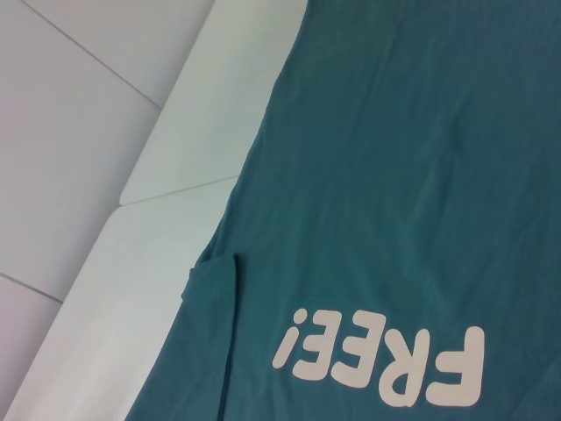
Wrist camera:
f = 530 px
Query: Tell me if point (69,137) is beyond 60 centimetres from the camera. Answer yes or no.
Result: yes
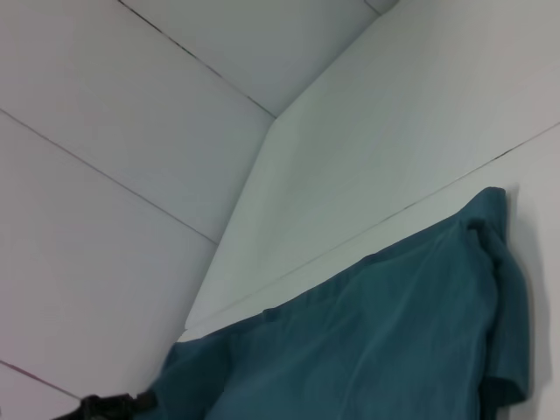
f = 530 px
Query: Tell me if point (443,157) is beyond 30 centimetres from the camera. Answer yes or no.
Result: yes
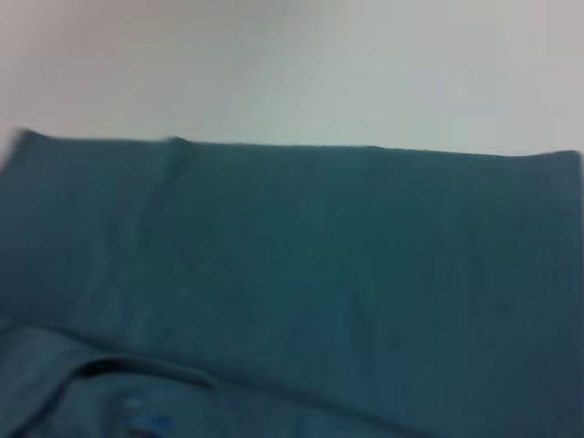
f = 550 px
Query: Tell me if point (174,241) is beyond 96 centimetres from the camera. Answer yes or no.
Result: no
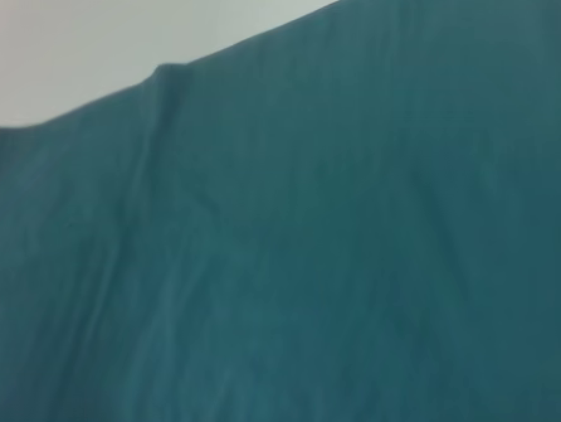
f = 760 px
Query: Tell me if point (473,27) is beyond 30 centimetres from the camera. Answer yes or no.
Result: yes
